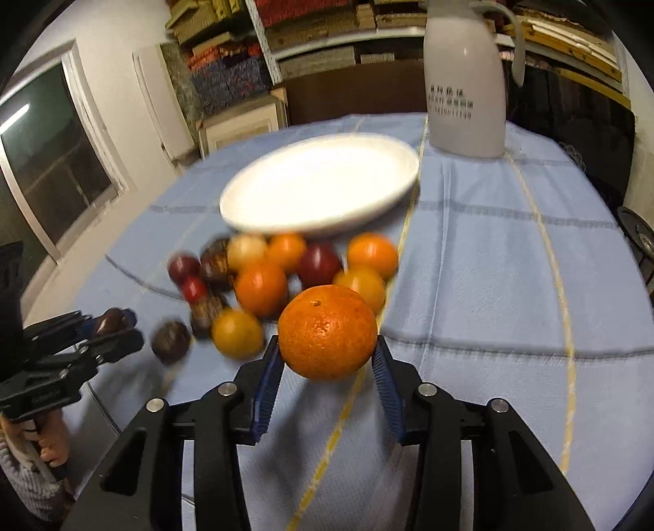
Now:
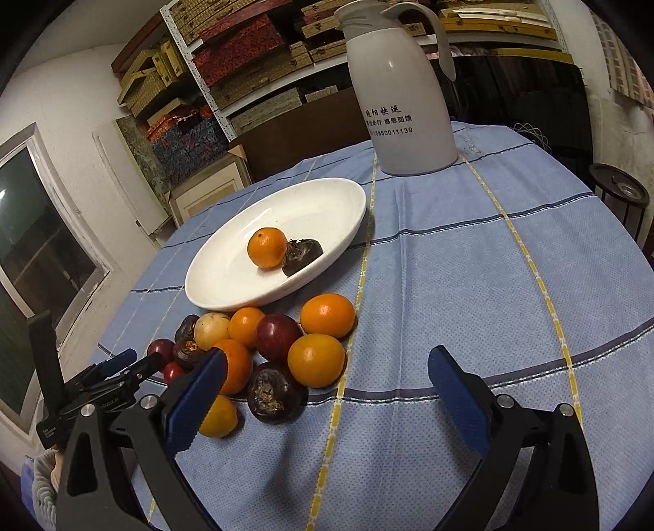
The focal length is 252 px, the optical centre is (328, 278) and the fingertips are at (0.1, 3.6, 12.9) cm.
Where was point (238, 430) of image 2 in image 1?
[260, 352]
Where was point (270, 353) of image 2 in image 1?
[312, 281]
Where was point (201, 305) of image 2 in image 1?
[235, 226]
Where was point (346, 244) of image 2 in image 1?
[396, 198]
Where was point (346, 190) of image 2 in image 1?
[400, 151]
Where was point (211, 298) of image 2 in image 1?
[247, 221]
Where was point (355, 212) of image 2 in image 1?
[406, 173]
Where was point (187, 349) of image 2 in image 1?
[216, 264]
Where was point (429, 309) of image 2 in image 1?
[463, 276]
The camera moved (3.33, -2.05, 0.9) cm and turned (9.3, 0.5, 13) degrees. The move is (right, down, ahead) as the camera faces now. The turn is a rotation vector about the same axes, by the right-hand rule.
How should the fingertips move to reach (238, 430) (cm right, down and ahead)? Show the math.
Same point in image 1: (260, 352)
Lens distortion: too large to triangulate
Estimated depth: about 16.2 cm
Right of the camera: about -7.1 cm
Down from the camera: about 11.9 cm
From the fingertips = (right, down, depth) - fingertips = (-7.1, 11.9, 16.2) - (0.1, 3.6, 12.9) = (-7.2, 8.3, 3.3) cm
Between the fingers? no
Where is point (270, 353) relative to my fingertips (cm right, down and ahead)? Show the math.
Same point in image 1: (312, 281)
Lens distortion: too large to triangulate
Estimated depth: about 18.0 cm
Right of the camera: about -4.4 cm
Down from the camera: about 5.6 cm
From the fingertips = (right, down, depth) - fingertips = (-4.4, 5.6, 18.0) - (0.1, 3.6, 12.9) = (-4.5, 2.0, 5.1) cm
Between the fingers? no
